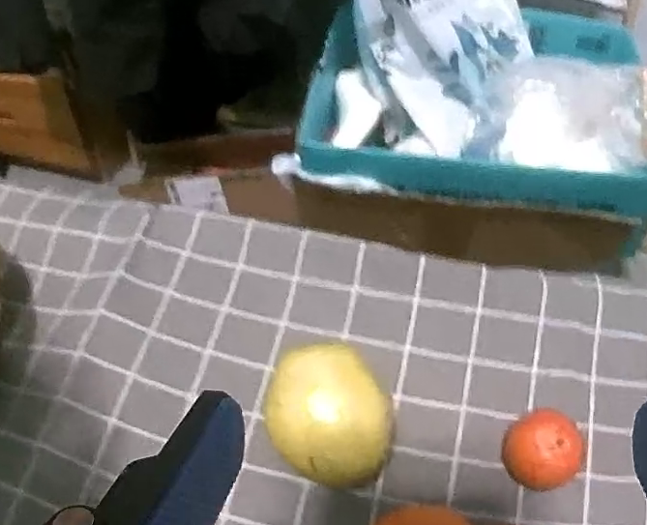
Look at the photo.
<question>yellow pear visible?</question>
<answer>Yes</answer>
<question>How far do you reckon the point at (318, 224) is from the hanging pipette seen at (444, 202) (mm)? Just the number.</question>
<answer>Not visible</answer>
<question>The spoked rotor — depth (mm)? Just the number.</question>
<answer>Not found</answer>
